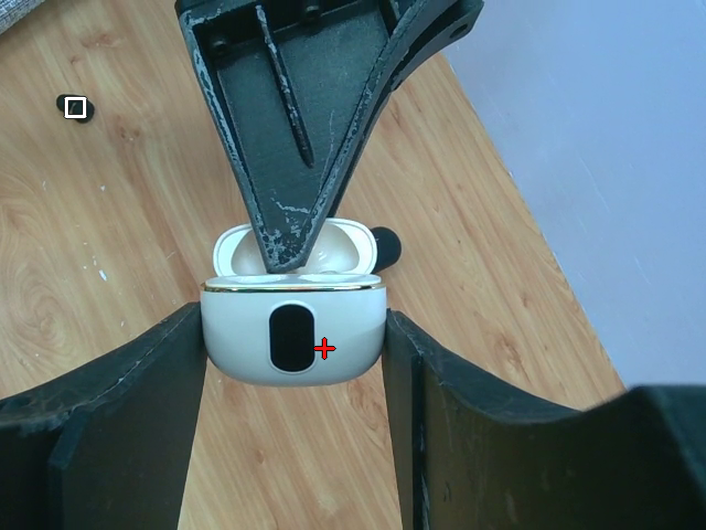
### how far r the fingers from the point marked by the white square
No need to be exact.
0.31 meters

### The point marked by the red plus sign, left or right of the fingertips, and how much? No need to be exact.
right: 0.01 meters

